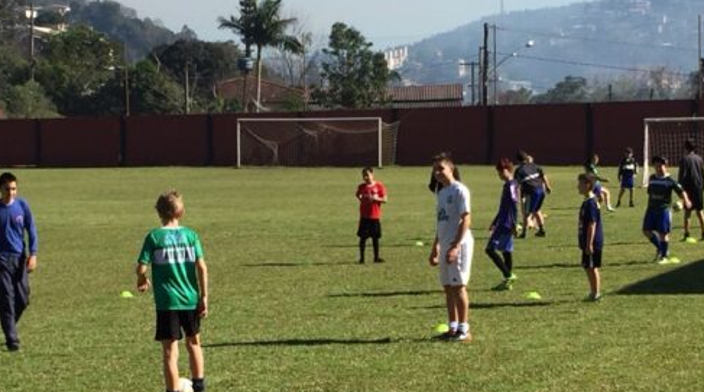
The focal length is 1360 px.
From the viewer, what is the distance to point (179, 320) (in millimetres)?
10380

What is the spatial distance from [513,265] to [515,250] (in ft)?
7.86

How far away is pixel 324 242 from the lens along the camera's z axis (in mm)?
26812

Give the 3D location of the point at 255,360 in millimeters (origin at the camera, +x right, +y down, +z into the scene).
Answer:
(-912, 1552, 12791)

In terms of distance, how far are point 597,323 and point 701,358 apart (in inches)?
101

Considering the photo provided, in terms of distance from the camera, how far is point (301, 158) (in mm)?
66854

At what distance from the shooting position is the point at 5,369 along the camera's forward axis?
12656mm

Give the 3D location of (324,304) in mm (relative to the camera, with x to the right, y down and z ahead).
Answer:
(-346, 1365, 17108)

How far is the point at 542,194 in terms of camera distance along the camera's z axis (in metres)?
26.9

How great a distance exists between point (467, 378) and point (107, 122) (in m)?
61.7

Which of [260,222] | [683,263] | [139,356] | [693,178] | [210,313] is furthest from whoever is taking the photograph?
[260,222]

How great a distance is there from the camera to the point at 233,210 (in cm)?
3725

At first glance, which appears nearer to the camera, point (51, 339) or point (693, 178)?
point (51, 339)

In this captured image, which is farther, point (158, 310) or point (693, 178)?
point (693, 178)

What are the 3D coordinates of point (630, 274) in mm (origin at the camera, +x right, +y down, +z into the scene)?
(4096, 1146, 19884)

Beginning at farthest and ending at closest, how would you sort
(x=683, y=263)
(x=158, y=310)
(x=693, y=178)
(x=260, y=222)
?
(x=260, y=222) → (x=693, y=178) → (x=683, y=263) → (x=158, y=310)

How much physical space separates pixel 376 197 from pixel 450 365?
33.8 ft

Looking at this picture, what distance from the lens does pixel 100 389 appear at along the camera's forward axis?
11.4 m

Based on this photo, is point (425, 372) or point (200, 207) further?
point (200, 207)

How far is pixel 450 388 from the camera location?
11106 mm

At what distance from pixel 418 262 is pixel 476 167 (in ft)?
141

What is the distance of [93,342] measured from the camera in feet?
46.8

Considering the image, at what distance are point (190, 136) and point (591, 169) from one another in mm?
43735
